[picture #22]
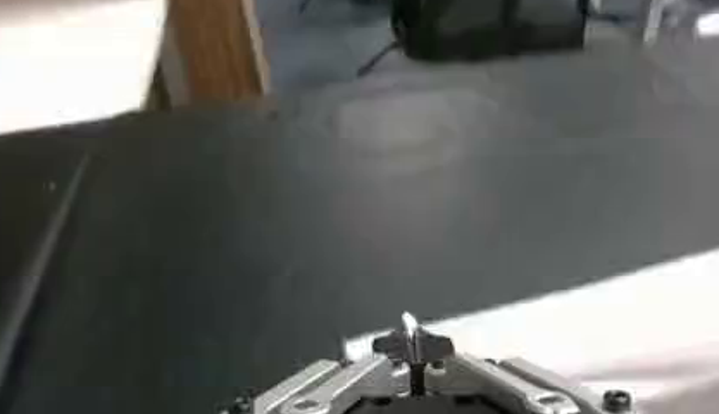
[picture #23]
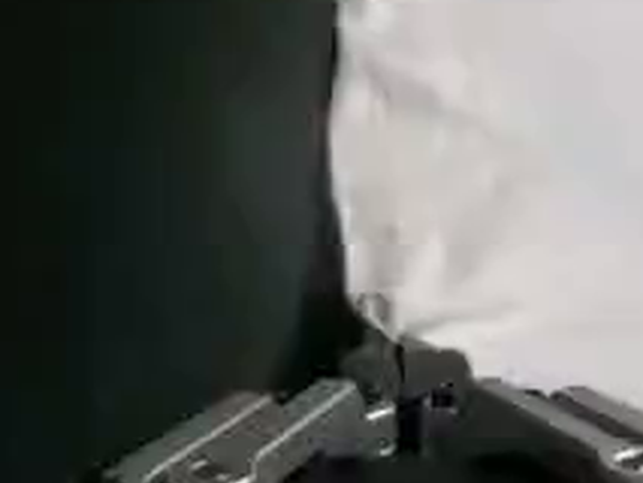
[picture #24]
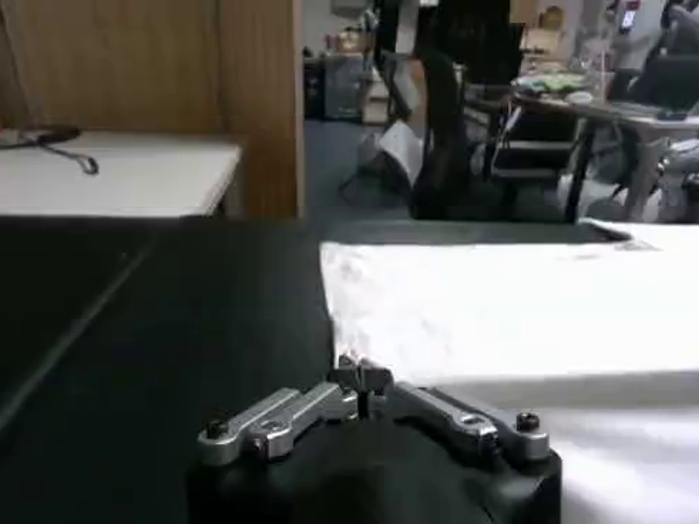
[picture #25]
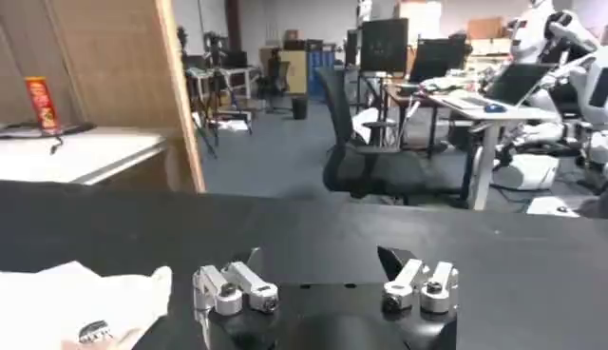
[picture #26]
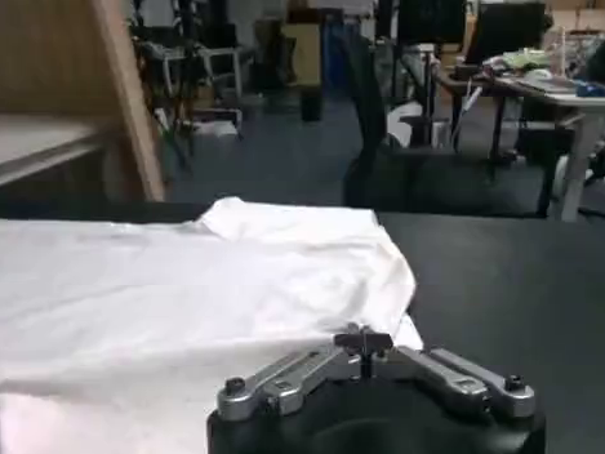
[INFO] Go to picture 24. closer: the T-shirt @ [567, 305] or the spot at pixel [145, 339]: spot at pixel [145, 339]
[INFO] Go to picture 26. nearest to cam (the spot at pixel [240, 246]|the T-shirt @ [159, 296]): T-shirt @ [159, 296]
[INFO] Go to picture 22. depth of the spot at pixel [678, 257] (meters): 0.363
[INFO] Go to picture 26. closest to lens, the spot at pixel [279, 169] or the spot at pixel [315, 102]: spot at pixel [279, 169]
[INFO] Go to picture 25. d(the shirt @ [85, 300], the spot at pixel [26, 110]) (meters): 1.881
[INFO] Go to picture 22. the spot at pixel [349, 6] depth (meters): 3.322
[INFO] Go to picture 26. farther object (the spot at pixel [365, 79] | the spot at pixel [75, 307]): spot at pixel [365, 79]
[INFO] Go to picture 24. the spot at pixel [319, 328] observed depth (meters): 0.386
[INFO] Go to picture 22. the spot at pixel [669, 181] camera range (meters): 0.425
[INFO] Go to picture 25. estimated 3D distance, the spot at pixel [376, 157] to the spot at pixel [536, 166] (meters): 1.793
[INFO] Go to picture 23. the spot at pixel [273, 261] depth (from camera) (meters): 0.282
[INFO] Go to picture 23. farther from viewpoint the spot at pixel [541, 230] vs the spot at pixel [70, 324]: spot at pixel [541, 230]
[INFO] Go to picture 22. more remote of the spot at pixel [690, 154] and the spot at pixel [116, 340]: spot at pixel [690, 154]
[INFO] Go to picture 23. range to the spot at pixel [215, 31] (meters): 0.365
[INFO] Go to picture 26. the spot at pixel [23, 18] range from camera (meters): 1.337
